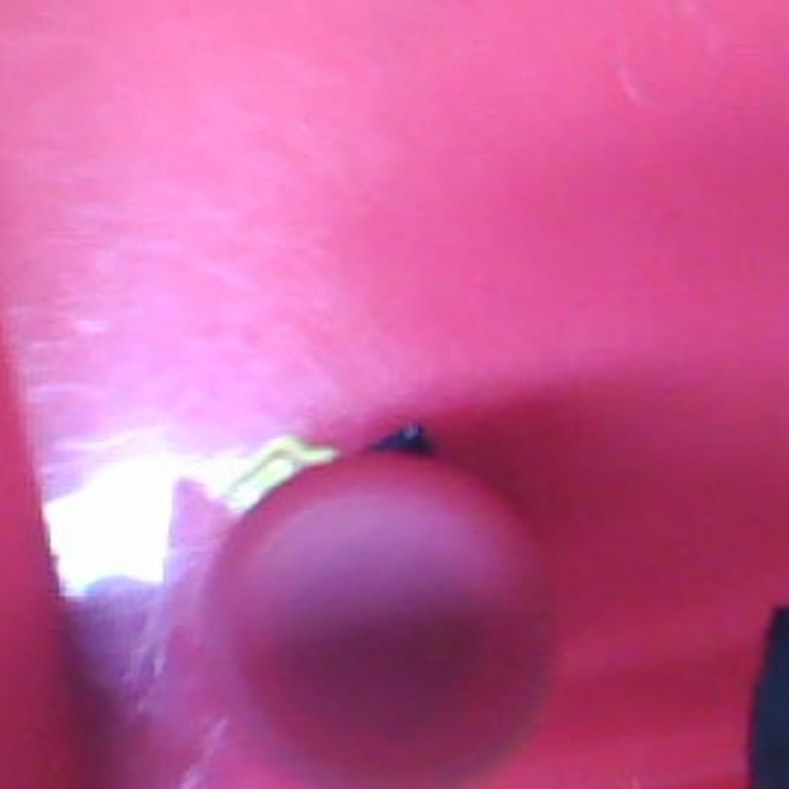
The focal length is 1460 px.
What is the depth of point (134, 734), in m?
0.231
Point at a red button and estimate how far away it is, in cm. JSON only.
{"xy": [384, 630], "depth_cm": 15.5}
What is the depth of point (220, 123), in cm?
23.1
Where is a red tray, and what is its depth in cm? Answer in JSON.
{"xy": [523, 43], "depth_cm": 22.8}
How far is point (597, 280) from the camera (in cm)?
22.7
